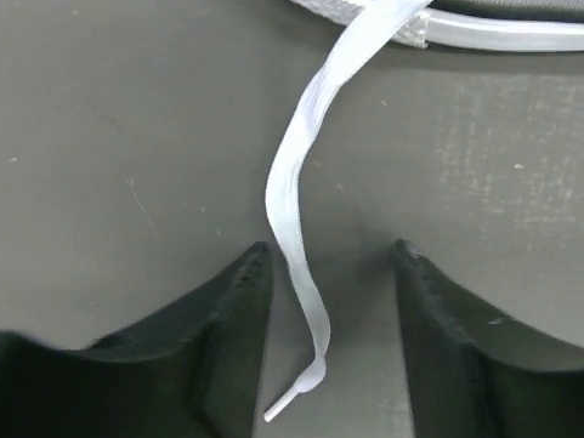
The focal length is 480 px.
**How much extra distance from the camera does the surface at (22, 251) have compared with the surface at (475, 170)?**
About 3.3cm.

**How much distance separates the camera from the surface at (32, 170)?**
About 17.0cm.

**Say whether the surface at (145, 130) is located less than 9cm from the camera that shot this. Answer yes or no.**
No.

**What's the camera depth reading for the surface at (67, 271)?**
About 17.4cm.

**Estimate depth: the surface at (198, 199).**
About 16.0cm.

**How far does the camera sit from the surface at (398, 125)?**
About 14.4cm.

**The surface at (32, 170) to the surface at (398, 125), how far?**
About 12.6cm.

